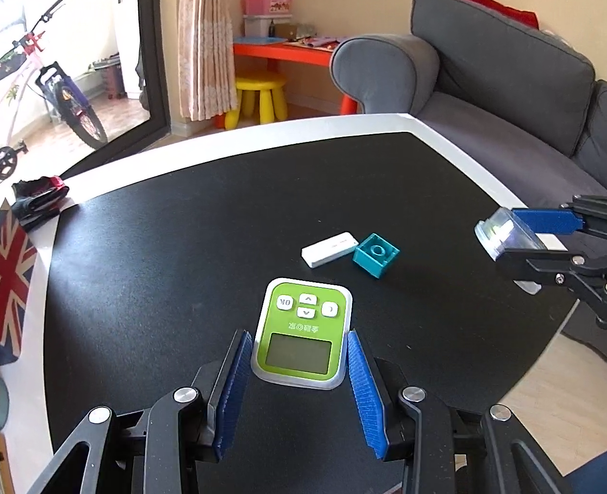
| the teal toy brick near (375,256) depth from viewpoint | 28 centimetres |
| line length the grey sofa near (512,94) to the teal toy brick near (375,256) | 106 centimetres |
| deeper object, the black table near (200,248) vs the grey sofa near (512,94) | the grey sofa |
